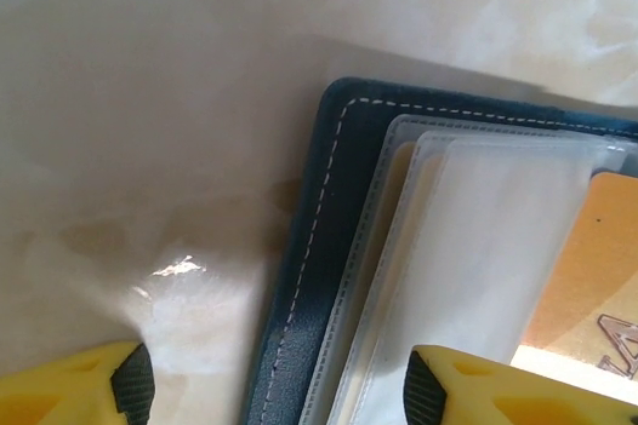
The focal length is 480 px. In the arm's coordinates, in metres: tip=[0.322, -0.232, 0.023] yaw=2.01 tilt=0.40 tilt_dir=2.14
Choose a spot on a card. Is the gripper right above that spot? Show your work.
Card: pixel (608, 260)
Spot straight below the gripper: (271, 355)
Error right in the picture ≈ 0.081 m
Error up in the picture ≈ 0.010 m
Picture right, in the arm's axes = (cos(yaw), sin(yaw)) = (cos(2.01), sin(2.01)) = (-0.425, 0.905)
Picture up, in the arm's axes = (-sin(yaw), cos(yaw)) = (-0.905, -0.425)
Move = error right · picture right + error up · picture up = 0.081 · (-0.425, 0.905) + 0.010 · (-0.905, -0.425) = (-0.043, 0.069) m
Goal = tip + move = (0.322, -0.232) + (-0.043, 0.069) = (0.279, -0.163) m
Distance to move = √((-0.043)² + 0.069²) = 0.081 m
Lined up (within 0.02 m)? 0.081 ≥ 0.02, so no
